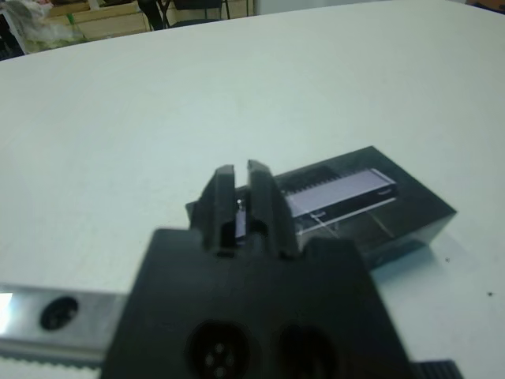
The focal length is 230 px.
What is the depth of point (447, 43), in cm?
29.2
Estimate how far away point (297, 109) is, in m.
0.203
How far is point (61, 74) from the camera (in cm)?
28.0
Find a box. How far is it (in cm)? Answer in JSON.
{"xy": [357, 195], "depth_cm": 11.3}
